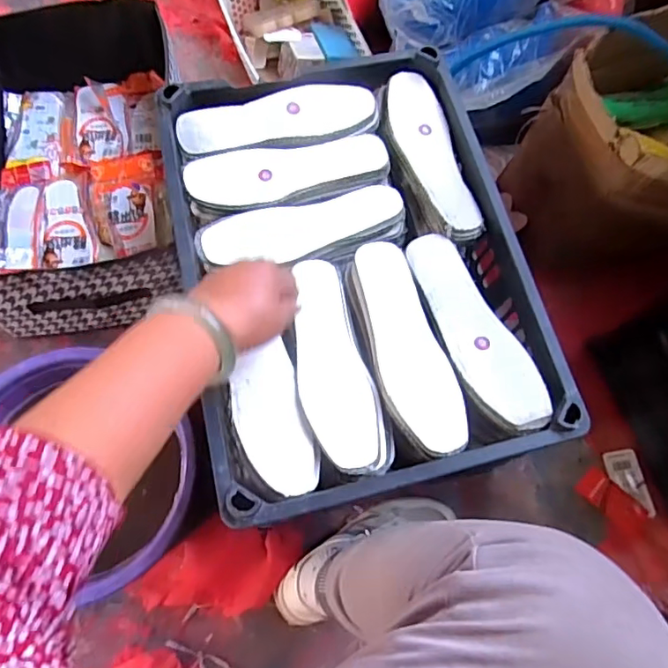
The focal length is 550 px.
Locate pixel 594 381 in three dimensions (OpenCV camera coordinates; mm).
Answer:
(395, 71, 828)

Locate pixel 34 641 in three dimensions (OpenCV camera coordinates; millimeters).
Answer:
(-130, 134, 238)

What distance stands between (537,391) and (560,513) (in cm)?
31.7

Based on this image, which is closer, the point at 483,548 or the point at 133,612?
the point at 483,548

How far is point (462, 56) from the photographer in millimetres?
771

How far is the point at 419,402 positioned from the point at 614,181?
39.4 cm

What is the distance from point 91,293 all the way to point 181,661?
0.471 m

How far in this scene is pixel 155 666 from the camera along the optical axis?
64.9 centimetres

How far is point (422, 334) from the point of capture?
1.837 ft

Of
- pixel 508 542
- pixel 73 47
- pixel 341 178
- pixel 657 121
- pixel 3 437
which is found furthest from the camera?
pixel 73 47

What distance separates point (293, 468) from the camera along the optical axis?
50.0cm

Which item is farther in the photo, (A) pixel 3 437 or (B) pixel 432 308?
(B) pixel 432 308

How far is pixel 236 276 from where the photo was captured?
1.376 feet

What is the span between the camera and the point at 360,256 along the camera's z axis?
0.585 metres

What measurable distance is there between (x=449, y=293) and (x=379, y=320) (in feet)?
0.269

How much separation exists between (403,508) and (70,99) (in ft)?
2.681

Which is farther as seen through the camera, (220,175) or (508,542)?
(220,175)

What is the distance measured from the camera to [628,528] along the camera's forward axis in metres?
0.743

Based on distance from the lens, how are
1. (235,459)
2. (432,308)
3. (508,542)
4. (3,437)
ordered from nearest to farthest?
(3,437) → (508,542) → (235,459) → (432,308)

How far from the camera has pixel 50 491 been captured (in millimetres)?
287

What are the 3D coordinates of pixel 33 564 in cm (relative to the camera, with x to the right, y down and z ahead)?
(-14.8, 11.4, 27.0)

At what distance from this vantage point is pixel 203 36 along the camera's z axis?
102.9 cm

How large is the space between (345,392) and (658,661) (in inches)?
12.57
